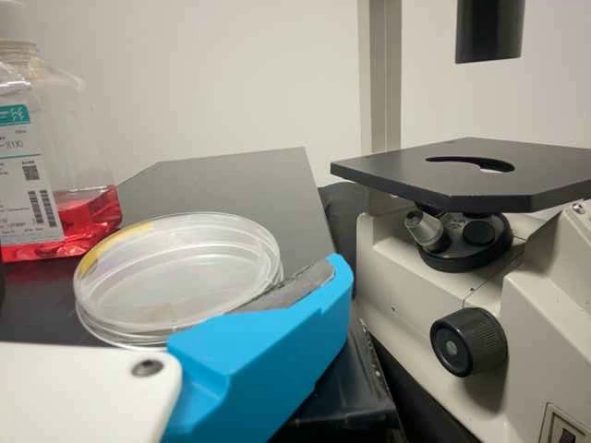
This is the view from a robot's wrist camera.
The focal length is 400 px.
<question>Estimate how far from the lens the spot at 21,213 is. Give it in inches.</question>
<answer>Roughly 11.0 inches.</answer>
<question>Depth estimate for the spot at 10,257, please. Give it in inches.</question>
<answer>Its depth is about 11.5 inches.</answer>
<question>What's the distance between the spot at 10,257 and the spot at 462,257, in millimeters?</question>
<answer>My estimate is 348 millimeters.</answer>
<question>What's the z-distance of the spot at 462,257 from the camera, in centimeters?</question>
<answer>Roughly 34.1 centimeters from the viewpoint.</answer>
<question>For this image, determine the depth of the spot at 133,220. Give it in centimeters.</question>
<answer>I'd estimate 37.8 centimeters.</answer>
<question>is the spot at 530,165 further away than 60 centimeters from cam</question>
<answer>no</answer>
